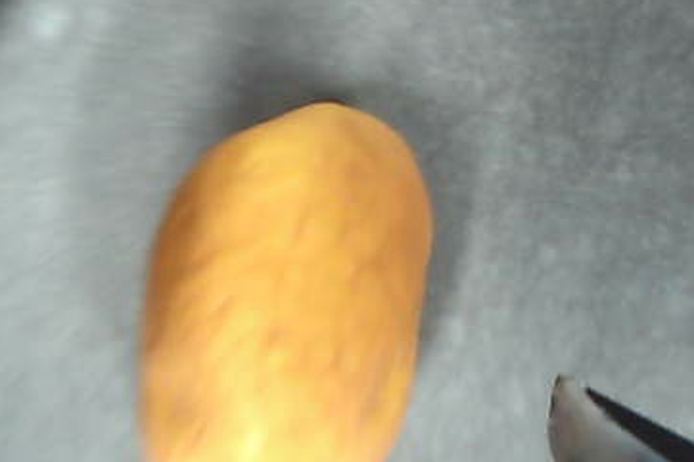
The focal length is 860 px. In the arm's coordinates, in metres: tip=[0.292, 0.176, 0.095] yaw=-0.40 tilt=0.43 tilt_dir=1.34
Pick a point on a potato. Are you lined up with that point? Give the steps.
Potato: at (284, 321)
Where the gripper would land: (259, 382)
Offset right in the picture ≈ 0.004 m
Offset up in the picture ≈ 0.010 m
Picture right, in the arm's axes = (cos(yaw), sin(yaw)) = (cos(-0.40), sin(-0.40)) = (0.921, -0.389)
Picture up, in the arm's axes = (-sin(yaw), cos(yaw)) = (0.389, 0.921)
Move = offset right × picture right + offset up × picture up = 0.004 × (0.921, -0.389) + 0.010 × (0.389, 0.921) = (0.008, 0.008) m
Goal = tip + move = (0.292, 0.176) + (0.008, 0.008) = (0.300, 0.184) m
Length of the move = √(0.008² + 0.008²) = 0.011 m
Lined up (within 0.02 m)? 0.011 < 0.02, so yes
